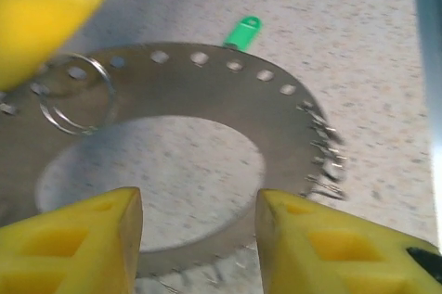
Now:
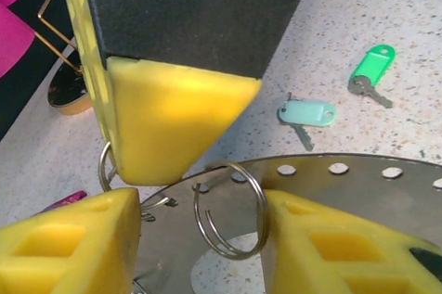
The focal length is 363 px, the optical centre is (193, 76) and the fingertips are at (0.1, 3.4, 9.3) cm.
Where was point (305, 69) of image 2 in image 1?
[183, 37]
